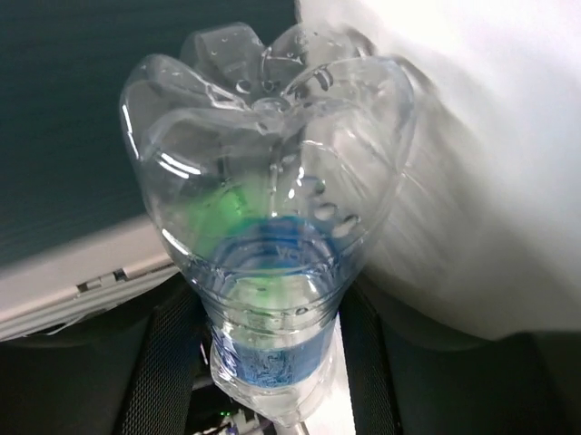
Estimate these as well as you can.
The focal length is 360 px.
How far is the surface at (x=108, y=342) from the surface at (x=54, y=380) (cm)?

Straight line: 1.2 cm.

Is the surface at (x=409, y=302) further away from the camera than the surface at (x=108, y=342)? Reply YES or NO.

YES

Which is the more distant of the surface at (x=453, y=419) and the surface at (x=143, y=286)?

Looks like the surface at (x=143, y=286).

